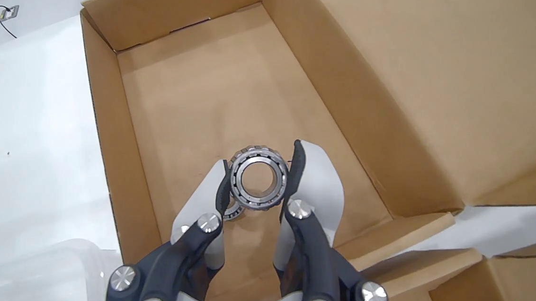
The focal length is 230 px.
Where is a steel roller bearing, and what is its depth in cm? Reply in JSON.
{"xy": [251, 154], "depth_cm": 12.5}
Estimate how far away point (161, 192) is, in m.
0.215
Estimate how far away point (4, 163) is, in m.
0.244
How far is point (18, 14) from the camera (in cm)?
119.9
